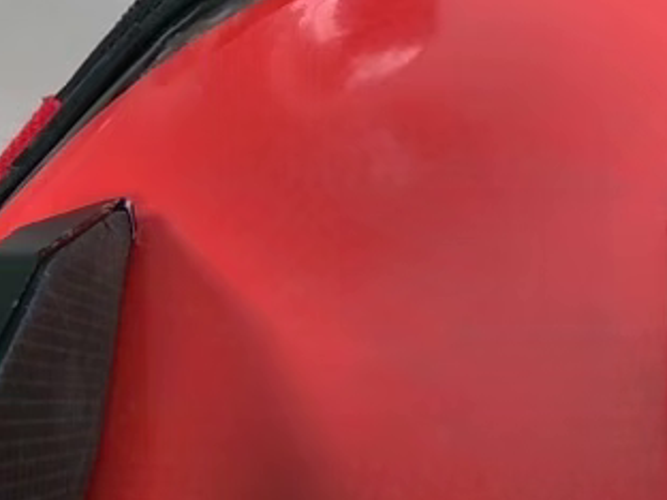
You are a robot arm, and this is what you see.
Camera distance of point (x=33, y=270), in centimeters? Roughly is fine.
Roughly 8 cm.

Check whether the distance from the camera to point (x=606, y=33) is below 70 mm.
No.

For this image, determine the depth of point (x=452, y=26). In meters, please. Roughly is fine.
It's roughly 0.11 m from the lens.

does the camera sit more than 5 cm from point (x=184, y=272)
Yes.

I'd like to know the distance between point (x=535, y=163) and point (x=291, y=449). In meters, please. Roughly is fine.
0.05 m

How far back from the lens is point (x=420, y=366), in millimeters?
Approximately 98 mm.

